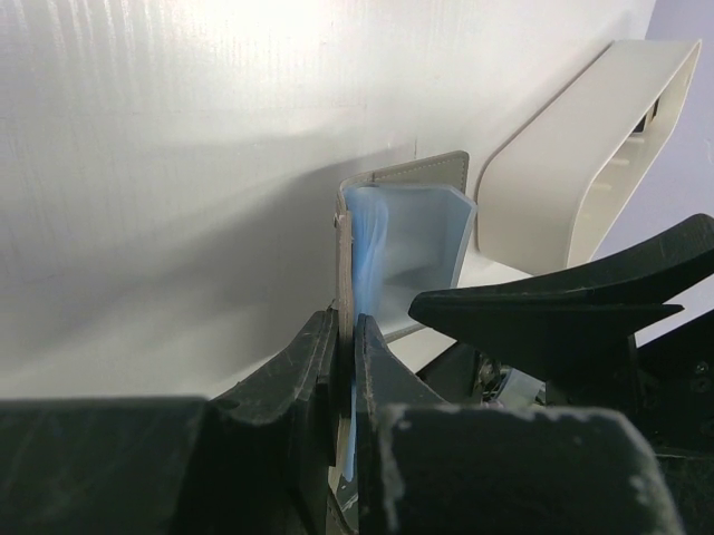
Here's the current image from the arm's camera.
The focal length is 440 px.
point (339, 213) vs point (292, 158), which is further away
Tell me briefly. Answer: Point (292, 158) lies farther out.
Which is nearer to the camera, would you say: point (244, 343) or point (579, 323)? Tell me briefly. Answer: I'd say point (579, 323).
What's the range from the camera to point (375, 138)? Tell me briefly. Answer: Maybe 9.1 inches.
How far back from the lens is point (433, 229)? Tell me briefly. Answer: Approximately 8.1 inches.
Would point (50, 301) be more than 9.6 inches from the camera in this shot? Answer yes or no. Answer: No
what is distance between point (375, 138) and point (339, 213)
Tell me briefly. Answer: About 3.4 inches apart.
